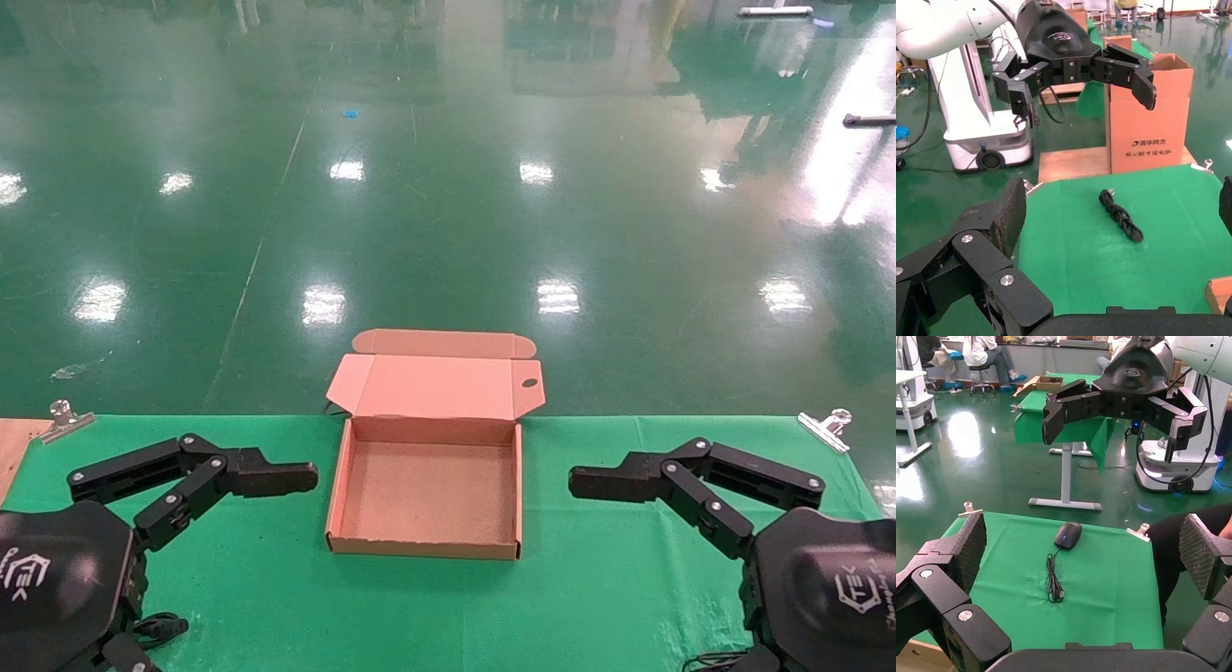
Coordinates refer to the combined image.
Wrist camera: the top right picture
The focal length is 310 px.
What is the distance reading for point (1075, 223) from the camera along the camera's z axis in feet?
2.698

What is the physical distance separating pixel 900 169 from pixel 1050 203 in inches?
91.53

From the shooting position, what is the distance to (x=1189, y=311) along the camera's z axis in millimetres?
570

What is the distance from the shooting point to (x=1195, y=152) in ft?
7.591

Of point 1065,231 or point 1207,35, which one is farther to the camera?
point 1207,35

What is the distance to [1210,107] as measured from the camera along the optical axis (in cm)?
293.3

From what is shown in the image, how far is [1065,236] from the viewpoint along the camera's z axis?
2.582ft

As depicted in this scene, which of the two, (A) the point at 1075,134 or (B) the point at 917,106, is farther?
(B) the point at 917,106

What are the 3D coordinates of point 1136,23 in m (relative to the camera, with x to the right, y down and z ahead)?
(1.323, -2.634, 5.440)

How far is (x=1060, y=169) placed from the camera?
2.418 m

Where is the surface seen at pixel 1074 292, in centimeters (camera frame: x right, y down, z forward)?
(2.4, 26.3, 64.5)

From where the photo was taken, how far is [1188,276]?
63.7cm

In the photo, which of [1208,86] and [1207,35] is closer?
[1208,86]

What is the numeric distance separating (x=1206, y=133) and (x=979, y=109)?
1.865m

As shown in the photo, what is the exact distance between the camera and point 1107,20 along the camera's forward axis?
4.959 metres

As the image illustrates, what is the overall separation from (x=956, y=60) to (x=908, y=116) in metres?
1.803

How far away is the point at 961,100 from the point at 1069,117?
1233 millimetres
